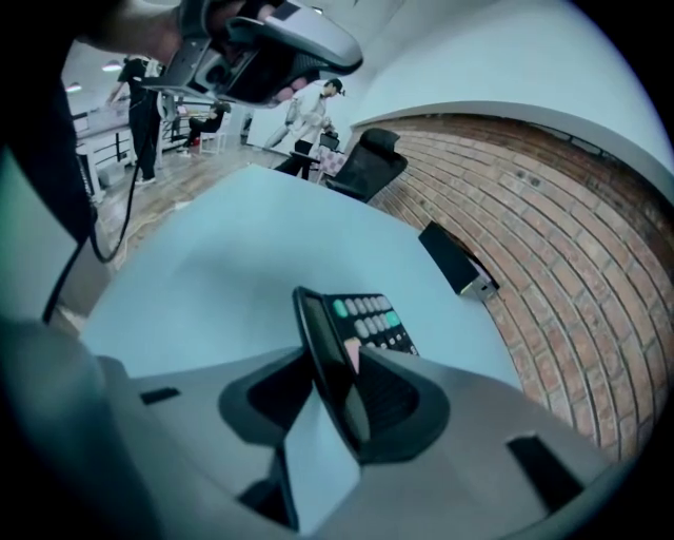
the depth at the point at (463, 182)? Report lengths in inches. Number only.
21.4
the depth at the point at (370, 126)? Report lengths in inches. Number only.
77.3
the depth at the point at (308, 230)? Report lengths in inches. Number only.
10.3
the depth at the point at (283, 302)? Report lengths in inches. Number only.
6.1
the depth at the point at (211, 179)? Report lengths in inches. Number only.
58.5
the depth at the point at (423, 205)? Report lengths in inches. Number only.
30.2
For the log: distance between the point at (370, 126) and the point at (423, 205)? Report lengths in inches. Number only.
88.6
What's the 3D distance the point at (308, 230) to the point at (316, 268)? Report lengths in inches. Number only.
3.4
